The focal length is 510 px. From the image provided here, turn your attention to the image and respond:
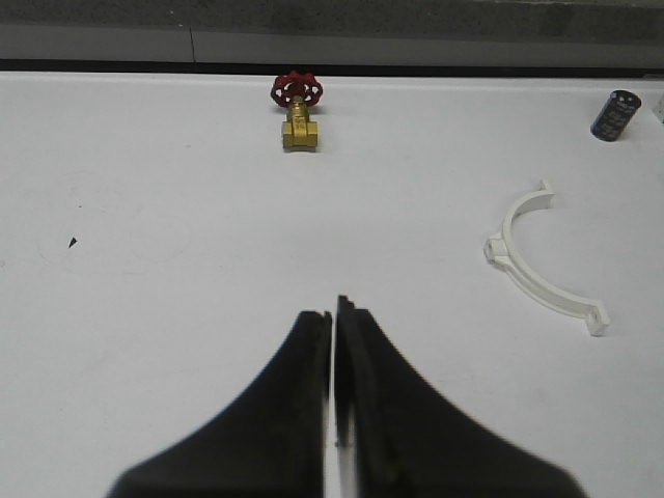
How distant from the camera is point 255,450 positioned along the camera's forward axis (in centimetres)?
6.4

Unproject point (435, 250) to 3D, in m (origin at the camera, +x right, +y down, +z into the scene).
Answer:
(0.087, 0.021, 0.432)

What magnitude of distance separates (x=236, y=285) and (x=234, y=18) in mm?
283

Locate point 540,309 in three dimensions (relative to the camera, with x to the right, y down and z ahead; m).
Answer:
(0.163, 0.066, 0.403)

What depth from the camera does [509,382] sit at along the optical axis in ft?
1.189

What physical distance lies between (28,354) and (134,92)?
0.290m

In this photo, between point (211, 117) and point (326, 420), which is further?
point (211, 117)

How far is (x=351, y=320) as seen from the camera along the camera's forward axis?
116mm

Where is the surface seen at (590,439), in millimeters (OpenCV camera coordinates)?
(172, 142, 341)

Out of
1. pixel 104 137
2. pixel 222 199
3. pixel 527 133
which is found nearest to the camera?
pixel 222 199

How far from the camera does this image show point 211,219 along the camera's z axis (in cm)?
43.4

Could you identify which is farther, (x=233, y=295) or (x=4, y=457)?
(x=233, y=295)

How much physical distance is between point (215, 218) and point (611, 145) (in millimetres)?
413

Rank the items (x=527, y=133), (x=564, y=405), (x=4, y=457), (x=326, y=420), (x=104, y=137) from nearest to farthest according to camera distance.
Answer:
(x=326, y=420) → (x=4, y=457) → (x=564, y=405) → (x=104, y=137) → (x=527, y=133)

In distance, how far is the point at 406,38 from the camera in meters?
0.555

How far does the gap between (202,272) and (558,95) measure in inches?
17.60

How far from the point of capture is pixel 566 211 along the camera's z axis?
0.473m

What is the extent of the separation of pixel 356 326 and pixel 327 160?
38.9cm

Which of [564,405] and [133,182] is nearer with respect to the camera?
[564,405]

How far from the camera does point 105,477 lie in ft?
0.999

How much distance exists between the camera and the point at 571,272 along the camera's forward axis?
0.428m

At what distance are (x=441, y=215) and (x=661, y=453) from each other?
234 mm

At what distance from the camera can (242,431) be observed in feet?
0.227
